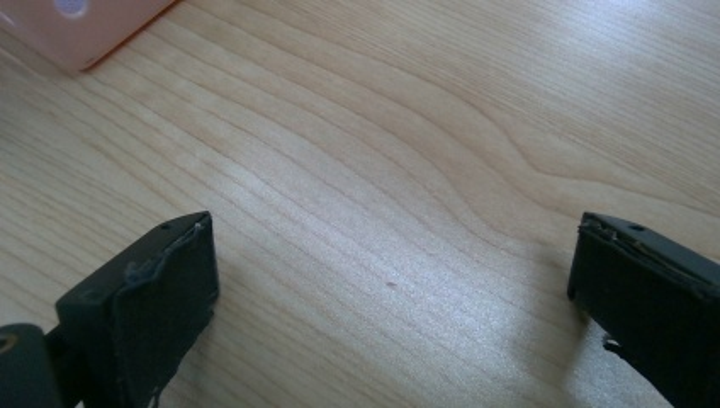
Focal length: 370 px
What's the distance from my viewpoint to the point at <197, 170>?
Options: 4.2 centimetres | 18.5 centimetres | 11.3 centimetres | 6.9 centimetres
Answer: 11.3 centimetres
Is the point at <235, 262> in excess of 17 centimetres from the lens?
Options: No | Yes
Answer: No
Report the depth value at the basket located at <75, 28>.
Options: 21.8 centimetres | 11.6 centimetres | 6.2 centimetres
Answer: 11.6 centimetres
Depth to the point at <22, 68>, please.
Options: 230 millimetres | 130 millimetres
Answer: 130 millimetres
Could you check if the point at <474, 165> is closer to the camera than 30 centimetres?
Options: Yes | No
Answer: Yes
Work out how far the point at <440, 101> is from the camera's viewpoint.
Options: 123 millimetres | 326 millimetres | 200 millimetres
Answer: 123 millimetres
